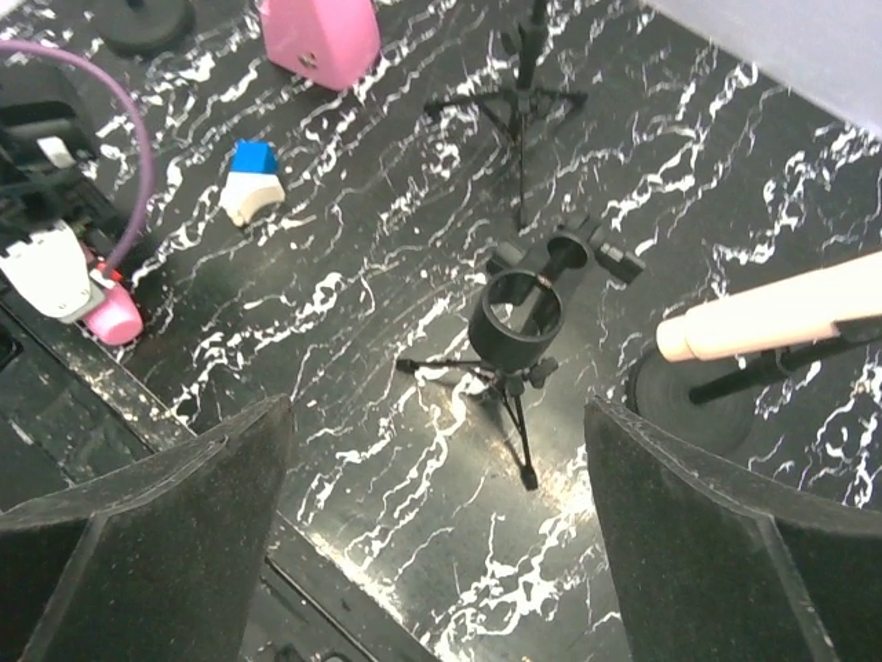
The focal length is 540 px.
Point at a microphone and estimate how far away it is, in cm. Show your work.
Position in the image: (801, 309)
Edge pixels: (765, 286), (783, 347)
Apparent size = √((783 - 765)² + (347 - 286)²) = 64 px
Actual size ≈ 3.2 cm
Depth = focal length × actual size / apparent size = 540 × 3.2 / 64 = 27.0 cm
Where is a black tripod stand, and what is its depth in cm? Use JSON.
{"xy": [521, 97], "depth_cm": 50.2}
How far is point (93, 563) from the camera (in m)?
0.065
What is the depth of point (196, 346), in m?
0.519
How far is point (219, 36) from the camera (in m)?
0.627
